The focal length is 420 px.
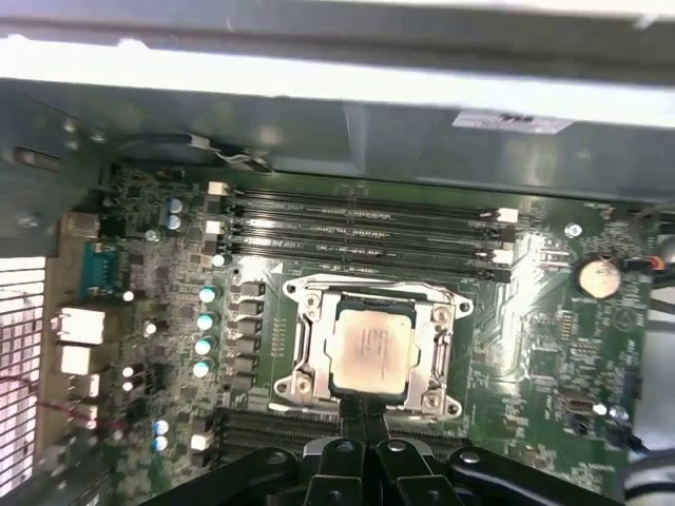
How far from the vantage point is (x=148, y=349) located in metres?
0.24

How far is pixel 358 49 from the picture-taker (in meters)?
0.08

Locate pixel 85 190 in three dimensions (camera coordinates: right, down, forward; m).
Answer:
(-0.113, -0.031, 0.188)

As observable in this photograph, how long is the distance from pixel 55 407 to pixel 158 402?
0.05 meters

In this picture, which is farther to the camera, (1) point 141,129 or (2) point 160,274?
(2) point 160,274

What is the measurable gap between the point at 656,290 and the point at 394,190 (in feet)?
0.52

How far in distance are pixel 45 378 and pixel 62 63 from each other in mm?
184

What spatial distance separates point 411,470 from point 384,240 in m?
0.14

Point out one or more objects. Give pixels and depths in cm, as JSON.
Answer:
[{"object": "cover", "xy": [369, 305], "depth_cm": 22.4}, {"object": "cpu", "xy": [367, 346], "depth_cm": 22.1}, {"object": "round coin battery", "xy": [596, 277], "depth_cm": 21.4}]

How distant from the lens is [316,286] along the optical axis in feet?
0.75

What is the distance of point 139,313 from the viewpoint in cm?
23.7

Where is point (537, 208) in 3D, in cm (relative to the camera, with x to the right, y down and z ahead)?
(10.7, -2.6, 22.0)

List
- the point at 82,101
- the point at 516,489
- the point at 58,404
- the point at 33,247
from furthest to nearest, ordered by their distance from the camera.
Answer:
1. the point at 58,404
2. the point at 33,247
3. the point at 82,101
4. the point at 516,489

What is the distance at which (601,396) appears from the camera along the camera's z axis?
0.725 feet

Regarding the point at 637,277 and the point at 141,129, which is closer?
the point at 141,129

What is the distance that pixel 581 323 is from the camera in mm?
221

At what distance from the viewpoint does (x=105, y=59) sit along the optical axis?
0.08 metres

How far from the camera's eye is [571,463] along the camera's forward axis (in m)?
0.22
